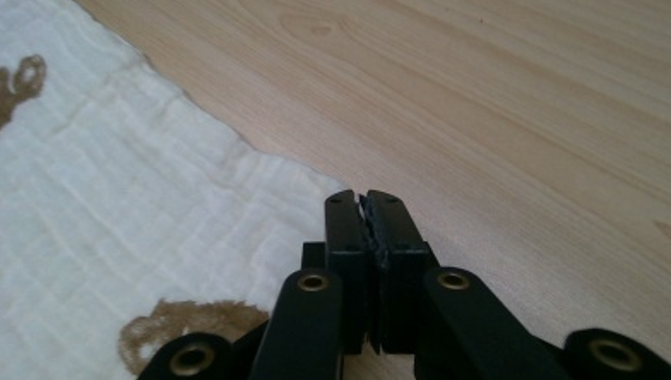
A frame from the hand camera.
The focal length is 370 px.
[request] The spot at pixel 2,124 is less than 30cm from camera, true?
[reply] yes
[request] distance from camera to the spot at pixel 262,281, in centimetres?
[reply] 12.3cm
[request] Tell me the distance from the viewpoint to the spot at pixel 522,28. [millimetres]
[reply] 179mm
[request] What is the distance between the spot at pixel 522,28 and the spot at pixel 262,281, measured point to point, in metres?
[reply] 0.166m
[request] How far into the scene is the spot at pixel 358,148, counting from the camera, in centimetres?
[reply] 14.8cm
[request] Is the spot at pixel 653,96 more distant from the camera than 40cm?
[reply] no
